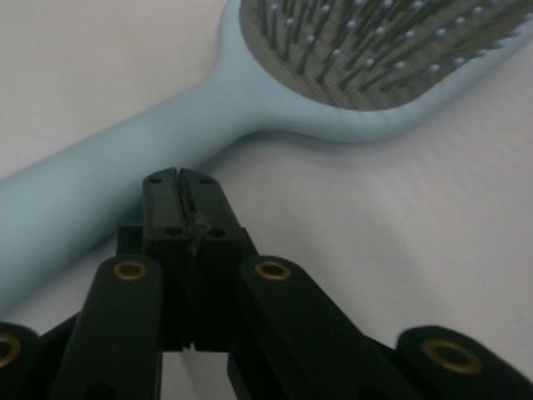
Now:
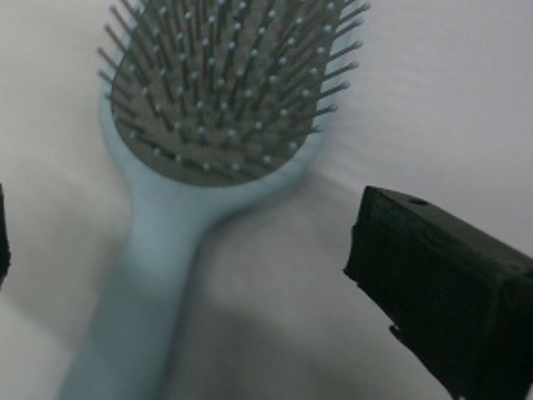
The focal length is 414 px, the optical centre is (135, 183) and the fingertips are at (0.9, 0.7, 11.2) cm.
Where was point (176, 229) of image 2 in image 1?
[241, 101]
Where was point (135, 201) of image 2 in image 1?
[216, 67]
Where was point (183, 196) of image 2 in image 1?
[260, 81]
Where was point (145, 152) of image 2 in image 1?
[252, 33]
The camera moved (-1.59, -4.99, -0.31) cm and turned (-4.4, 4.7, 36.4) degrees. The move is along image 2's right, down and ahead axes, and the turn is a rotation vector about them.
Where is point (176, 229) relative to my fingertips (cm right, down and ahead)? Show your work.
In image 1: (241, 101)
Lens distortion: small
Corrected for the turn = (241, 101) rotated by (4.4, -4.7, -36.4) degrees = (130, 33)
Disparity in y = 33 - 229 = -196 px
Pixels from centre = 33 - 183 = -150 px
Depth = (focal length * move down - pixels from centre * move ahead) / disparity = (414 * (-4.99) - (-150) * (-0.31)) / (-196) = (-2065.86 - 46.5) / (-196) = -2112.36 / (-196) = 10.8 cm
Right of the camera = (x - centre x) * depth / focal length = (176 - 135) * 10.8 / 414 = 1.1 cm
Down from the camera = (y - centre y) * depth / focal length = (229 - 183) * 10.8 / 414 = 1.2 cm
From the fingertips = (right, down, depth) - fingertips = (1.1, 1.2, 10.8) - (0.9, 0.7, 11.2) = (0.2, 0.5, -0.4) cm
Would the fingertips close on that exact spot? yes
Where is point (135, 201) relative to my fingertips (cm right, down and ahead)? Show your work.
In image 1: (216, 67)
Lens distortion: small
Corrected for the turn = (216, 67) rotated by (4.4, -4.7, -36.4) degrees = (89, 19)
Disparity in y = 19 - 201 = -182 px
Pixels from centre = 19 - 183 = -164 px
Depth = (focal length * move down - pixels from centre * move ahead) / disparity = (414 * (-4.99) - (-164) * (-0.31)) / (-182) = (-2065.86 - 50.84) / (-182) = -2116.7 / (-182) = 11.6 cm
Right of the camera = (x - centre x) * depth / focal length = (135 - 135) * 11.6 / 414 = 0.0 cm
Down from the camera = (y - centre y) * depth / focal length = (201 - 183) * 11.6 / 414 = 0.5 cm
From the fingertips = (right, down, depth) - fingertips = (0.0, 0.5, 11.6) - (0.9, 0.7, 11.2) = (-0.9, -0.2, 0.4) cm
Would the fingertips close on that exact spot? yes
